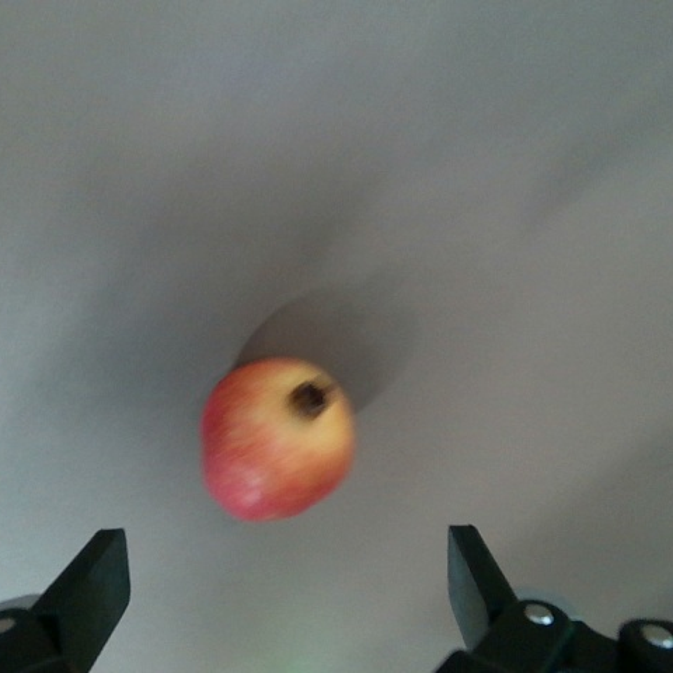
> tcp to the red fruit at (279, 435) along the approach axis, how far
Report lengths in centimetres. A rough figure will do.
8 centimetres
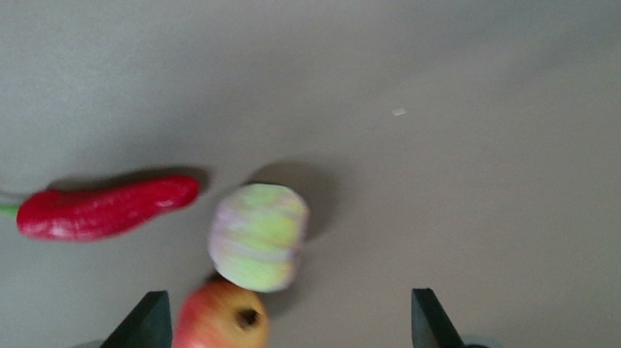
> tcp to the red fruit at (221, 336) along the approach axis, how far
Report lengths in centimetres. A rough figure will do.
14 centimetres
